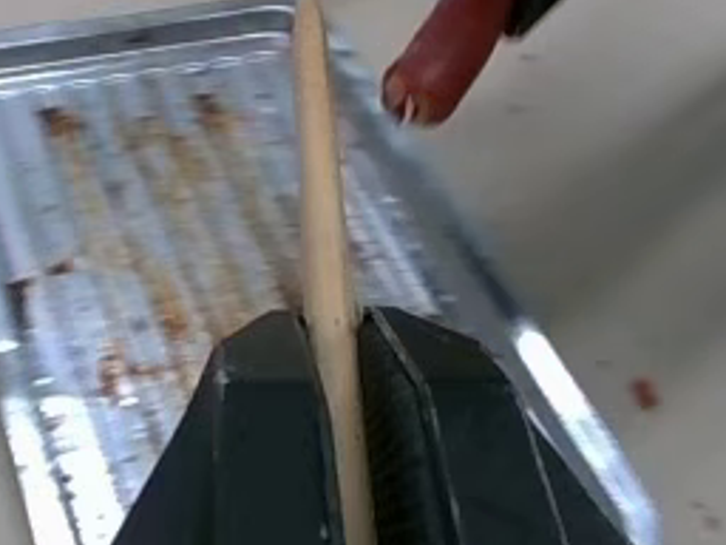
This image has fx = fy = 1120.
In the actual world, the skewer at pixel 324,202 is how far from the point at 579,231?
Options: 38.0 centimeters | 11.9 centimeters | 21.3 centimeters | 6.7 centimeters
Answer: 21.3 centimeters
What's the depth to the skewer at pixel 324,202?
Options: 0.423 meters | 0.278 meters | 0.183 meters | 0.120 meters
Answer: 0.120 meters
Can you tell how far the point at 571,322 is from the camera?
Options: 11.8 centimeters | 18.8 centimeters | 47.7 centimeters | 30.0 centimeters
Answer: 30.0 centimeters
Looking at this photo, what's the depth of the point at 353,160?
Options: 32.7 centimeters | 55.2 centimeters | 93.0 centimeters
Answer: 32.7 centimeters
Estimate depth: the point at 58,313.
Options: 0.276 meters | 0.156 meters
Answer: 0.276 meters
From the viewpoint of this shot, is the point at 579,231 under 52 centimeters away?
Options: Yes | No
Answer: Yes
